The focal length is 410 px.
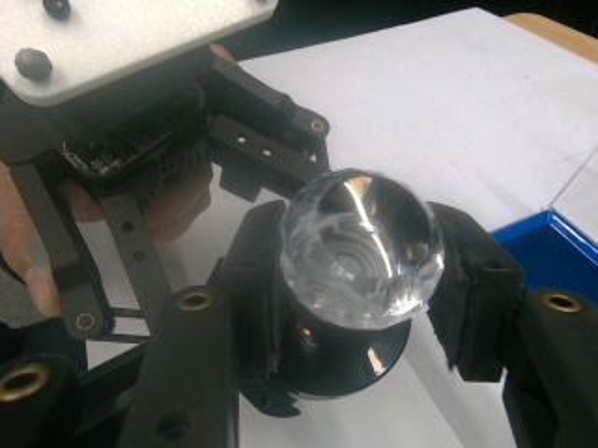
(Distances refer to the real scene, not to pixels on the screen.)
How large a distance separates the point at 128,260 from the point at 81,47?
0.210 feet

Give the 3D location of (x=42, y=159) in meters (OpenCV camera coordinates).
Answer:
(-0.081, -0.020, 0.132)

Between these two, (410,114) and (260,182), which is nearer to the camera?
(260,182)

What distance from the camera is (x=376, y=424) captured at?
0.588 feet

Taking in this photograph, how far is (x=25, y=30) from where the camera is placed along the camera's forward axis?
84mm

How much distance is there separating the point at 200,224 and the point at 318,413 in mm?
143

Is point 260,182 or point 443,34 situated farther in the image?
point 443,34

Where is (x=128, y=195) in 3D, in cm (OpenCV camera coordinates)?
(-5.7, -1.0, 13.8)

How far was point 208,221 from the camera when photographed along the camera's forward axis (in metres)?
0.274

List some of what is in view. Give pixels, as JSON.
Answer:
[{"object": "clear knob", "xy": [359, 249]}]

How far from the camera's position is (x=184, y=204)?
0.180 metres

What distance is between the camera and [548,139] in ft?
1.031

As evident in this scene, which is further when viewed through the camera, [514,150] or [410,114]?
[410,114]

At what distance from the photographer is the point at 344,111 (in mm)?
357

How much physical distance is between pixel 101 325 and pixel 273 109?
9.5cm

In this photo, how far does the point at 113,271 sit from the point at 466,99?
12.56 inches

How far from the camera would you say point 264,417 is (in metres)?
0.186

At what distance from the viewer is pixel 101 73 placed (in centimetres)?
8.8
